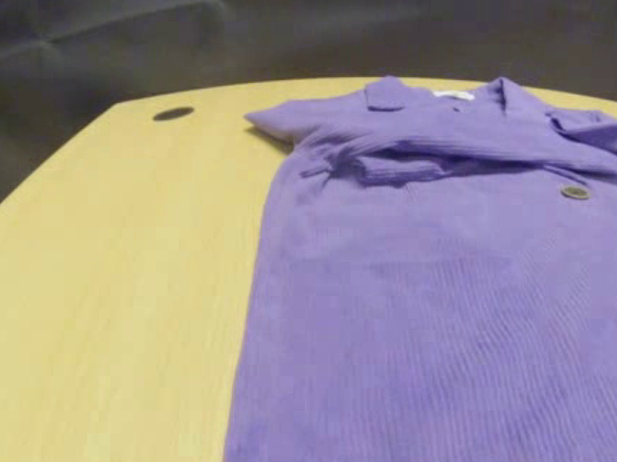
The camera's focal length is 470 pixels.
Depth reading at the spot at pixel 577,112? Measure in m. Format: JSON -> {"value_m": 0.537}
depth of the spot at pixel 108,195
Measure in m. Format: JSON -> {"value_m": 0.413}
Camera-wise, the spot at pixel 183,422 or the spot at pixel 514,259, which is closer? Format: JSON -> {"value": "spot at pixel 183,422"}
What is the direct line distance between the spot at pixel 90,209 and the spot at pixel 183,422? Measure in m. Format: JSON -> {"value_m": 0.281}
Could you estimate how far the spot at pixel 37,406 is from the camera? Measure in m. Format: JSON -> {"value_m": 0.195}
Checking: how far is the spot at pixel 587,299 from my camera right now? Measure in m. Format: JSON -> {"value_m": 0.222}
